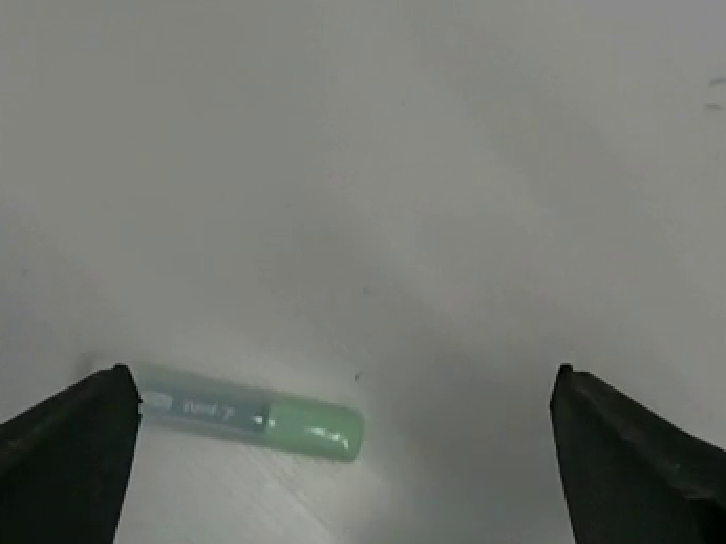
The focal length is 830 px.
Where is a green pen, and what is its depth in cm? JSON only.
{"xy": [250, 414], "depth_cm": 35.1}
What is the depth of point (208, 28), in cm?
37.1
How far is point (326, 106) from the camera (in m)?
0.386
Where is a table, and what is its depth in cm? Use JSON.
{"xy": [540, 34], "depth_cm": 43.2}
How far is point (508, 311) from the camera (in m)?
0.406
